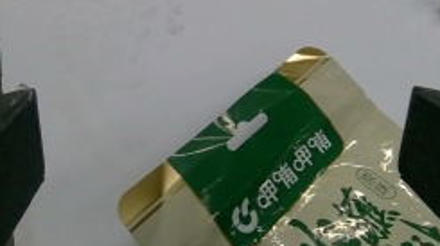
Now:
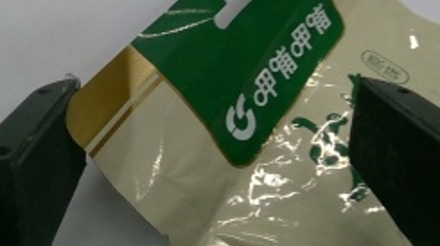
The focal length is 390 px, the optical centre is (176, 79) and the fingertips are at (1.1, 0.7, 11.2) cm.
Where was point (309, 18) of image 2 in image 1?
[311, 141]
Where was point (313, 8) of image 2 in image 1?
[314, 133]
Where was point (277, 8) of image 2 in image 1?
[281, 134]
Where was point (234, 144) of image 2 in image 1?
[237, 235]
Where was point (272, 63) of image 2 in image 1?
[275, 176]
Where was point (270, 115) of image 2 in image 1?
[270, 215]
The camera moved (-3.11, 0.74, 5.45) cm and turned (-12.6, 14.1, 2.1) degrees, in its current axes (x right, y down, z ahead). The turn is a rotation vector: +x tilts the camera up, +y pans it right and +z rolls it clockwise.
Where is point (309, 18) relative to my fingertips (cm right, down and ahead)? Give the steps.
Same point in image 1: (311, 141)
Lens distortion: small
With the camera's turn undone = (311, 141) rotated by (12.6, -14.1, -2.1) degrees = (210, 50)
Parallax in x = 210 - 309 = -99 px
Pixels from centre = 210 - 176 = 34 px
Depth = (focal length * move right - pixels from centre * move ahead) / parallax = (390 * (-3.11) - 34 * 5.45) / (-99) = (-1212.9 - 185.3) / (-99) = -1398.2 / (-99) = 14.1 cm
Right of the camera = (x - centre x) * depth / focal length = (309 - 176) * 14.1 / 390 = 4.8 cm
Down from the camera = (y - centre y) * depth / focal length = (18 - 79) * 14.1 / 390 = -2.2 cm
Offset = (right, down, depth) - fingertips = (4.8, -2.2, 14.1) - (1.1, 0.7, 11.2) = (3.7, -2.9, 2.9) cm
Would the fingertips close on that exact spot? no
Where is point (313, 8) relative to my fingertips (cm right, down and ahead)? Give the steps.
Same point in image 1: (314, 133)
Lens distortion: small
With the camera's turn undone = (314, 133) rotated by (12.6, -14.1, -2.1) degrees = (212, 43)
Parallax in x = 212 - 313 = -101 px
Pixels from centre = 212 - 176 = 36 px
Depth = (focal length * move right - pixels from centre * move ahead) / parallax = (390 * (-3.11) - 36 * 5.45) / (-101) = (-1212.9 - 196.2) / (-101) = -1409.1 / (-101) = 14.0 cm
Right of the camera = (x - centre x) * depth / focal length = (313 - 176) * 14.0 / 390 = 4.9 cm
Down from the camera = (y - centre y) * depth / focal length = (8 - 79) * 14.0 / 390 = -2.5 cm
Offset = (right, down, depth) - fingertips = (4.9, -2.5, 14.0) - (1.1, 0.7, 11.2) = (3.8, -3.2, 2.8) cm
Would the fingertips close on that exact spot? no
